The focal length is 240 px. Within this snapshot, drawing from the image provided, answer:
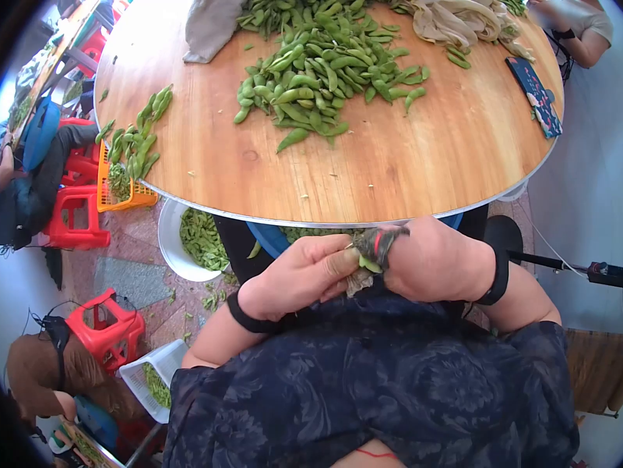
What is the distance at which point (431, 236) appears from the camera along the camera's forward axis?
6.86 inches

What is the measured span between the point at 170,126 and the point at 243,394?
1.095 ft

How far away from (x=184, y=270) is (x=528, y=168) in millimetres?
945

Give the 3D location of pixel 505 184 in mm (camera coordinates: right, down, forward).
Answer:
(269, -72, 247)

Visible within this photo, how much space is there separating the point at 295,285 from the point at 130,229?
1.362 m

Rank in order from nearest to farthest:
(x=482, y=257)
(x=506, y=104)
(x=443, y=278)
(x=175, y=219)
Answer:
(x=443, y=278) → (x=482, y=257) → (x=506, y=104) → (x=175, y=219)

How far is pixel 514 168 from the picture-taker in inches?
9.58

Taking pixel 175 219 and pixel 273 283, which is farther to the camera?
pixel 175 219

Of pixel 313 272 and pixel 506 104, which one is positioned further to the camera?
pixel 506 104

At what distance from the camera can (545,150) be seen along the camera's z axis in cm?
23.6

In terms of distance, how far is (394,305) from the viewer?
0.295 m

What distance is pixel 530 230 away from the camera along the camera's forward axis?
92.5 centimetres

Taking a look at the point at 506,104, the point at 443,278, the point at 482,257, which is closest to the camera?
the point at 443,278

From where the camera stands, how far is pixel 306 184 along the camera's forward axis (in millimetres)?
260

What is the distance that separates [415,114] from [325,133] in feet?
0.392

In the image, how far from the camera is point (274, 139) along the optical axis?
10.22 inches

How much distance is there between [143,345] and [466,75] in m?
1.773

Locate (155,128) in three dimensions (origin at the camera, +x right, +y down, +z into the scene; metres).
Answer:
(-0.228, -0.150, 0.266)

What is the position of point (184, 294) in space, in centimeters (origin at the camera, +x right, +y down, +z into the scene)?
(-65.4, 30.3, 106.9)

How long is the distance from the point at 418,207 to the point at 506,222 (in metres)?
1.162

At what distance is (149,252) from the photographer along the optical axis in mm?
1076

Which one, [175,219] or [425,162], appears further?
[175,219]

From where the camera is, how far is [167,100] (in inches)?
10.09
